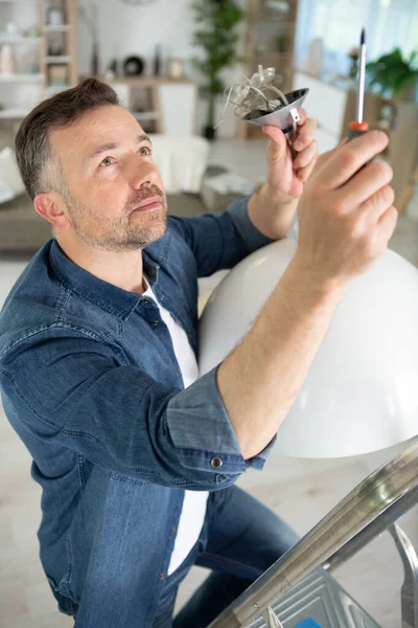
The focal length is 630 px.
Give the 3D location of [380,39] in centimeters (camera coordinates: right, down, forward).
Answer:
(170, -272, 626)

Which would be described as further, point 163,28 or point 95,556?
point 163,28

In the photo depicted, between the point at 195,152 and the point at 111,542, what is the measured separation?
404cm

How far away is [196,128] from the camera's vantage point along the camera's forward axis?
7.85m

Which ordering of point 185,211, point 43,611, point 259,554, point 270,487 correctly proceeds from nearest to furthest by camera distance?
point 259,554, point 43,611, point 270,487, point 185,211

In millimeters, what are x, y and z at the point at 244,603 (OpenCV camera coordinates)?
(57, 468, 1022)

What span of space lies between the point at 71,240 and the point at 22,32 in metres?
6.18

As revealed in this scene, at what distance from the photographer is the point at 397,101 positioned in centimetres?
530

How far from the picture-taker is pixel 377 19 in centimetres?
623

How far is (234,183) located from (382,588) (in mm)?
3099

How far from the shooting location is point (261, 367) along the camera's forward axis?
2.22 feet

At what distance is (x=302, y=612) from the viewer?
124cm

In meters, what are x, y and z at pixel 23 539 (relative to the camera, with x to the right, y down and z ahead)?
(-0.67, 0.82, 2.29)

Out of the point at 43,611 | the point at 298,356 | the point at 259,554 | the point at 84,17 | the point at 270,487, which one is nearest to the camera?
the point at 298,356

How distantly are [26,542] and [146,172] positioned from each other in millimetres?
1706

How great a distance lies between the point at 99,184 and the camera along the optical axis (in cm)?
105

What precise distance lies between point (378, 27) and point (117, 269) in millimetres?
6071

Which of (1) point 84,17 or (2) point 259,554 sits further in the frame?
(1) point 84,17

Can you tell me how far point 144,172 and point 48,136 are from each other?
0.18 meters

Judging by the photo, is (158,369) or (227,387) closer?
(227,387)

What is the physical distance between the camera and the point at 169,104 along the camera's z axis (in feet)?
23.2

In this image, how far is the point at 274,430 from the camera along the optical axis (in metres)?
0.72

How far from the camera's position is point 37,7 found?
6.36 meters
